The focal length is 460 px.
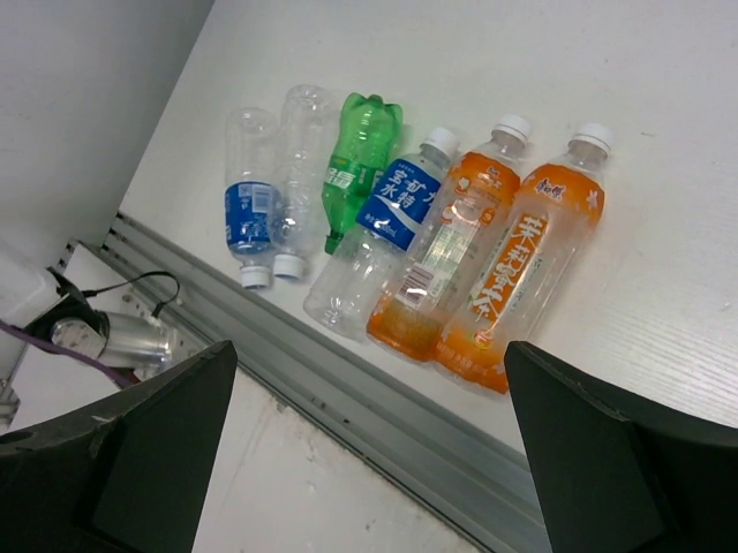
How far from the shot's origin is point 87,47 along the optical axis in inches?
26.71

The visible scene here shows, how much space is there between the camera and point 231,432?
494mm

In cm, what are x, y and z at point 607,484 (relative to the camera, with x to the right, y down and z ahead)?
(4.4, 3.9, 8.5)

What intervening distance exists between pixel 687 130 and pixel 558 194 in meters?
0.12

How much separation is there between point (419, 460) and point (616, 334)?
190mm

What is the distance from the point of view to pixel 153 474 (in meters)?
0.10

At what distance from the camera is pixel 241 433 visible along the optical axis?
1.592 ft

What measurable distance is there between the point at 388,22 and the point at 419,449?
0.47 metres

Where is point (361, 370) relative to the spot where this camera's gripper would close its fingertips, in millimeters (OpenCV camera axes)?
(-11, 64, 289)

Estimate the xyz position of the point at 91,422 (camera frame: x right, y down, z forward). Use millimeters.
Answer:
(-53, 27, 83)

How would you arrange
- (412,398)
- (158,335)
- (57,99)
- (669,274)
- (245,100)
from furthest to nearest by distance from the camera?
1. (57,99)
2. (245,100)
3. (158,335)
4. (412,398)
5. (669,274)

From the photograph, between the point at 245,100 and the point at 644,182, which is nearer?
the point at 644,182

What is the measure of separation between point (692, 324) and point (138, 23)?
2.772 feet

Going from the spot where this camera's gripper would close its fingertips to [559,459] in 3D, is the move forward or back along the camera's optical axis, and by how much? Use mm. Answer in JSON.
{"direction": "back", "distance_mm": 42}

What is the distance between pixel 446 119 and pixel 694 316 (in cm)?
27.9

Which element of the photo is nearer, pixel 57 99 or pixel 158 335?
pixel 158 335

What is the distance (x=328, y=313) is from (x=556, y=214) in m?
0.20

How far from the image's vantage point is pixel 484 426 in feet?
1.20

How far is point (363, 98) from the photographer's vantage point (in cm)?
43.9

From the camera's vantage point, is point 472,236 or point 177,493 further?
point 472,236

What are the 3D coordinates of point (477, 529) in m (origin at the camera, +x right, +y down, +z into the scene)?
(0.081, 0.196, 0.353)

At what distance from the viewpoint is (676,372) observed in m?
0.31

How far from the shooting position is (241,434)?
48.5 centimetres

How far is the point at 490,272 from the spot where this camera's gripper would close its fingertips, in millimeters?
205

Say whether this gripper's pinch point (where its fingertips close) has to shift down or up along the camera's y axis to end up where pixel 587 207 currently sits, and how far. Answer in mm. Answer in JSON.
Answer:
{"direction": "up", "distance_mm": 73}

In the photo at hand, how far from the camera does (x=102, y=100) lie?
718 millimetres

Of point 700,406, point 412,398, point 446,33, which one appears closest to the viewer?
point 700,406
